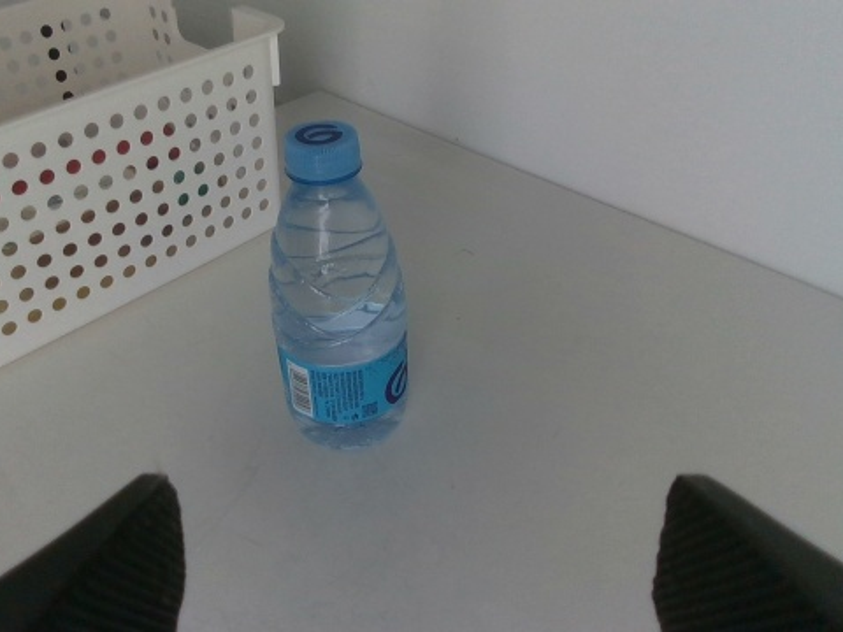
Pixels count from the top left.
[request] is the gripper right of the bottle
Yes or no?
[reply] yes
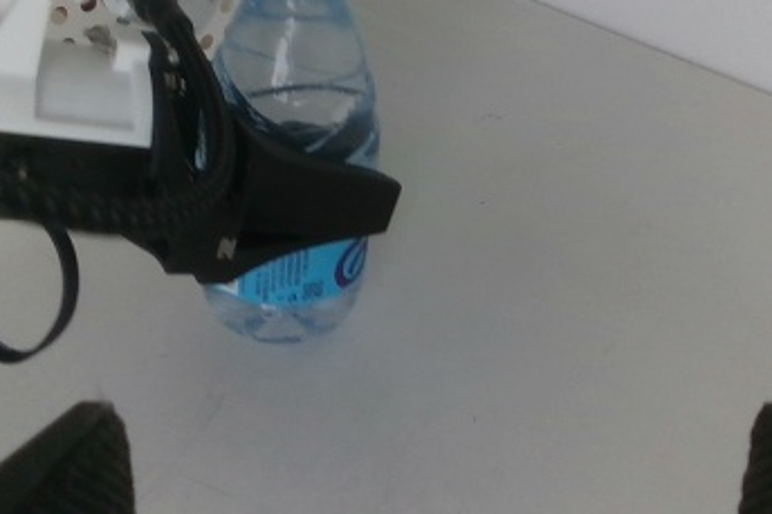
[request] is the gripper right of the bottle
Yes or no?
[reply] yes
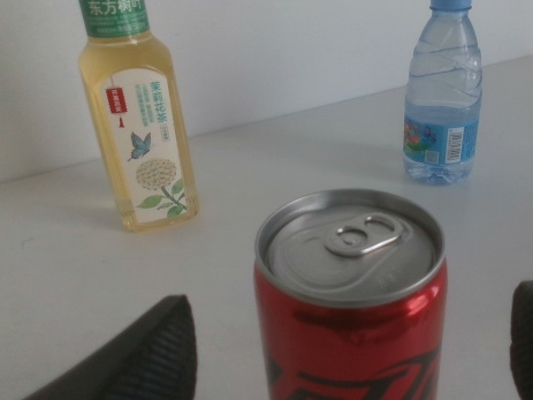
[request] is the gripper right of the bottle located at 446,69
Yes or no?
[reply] no
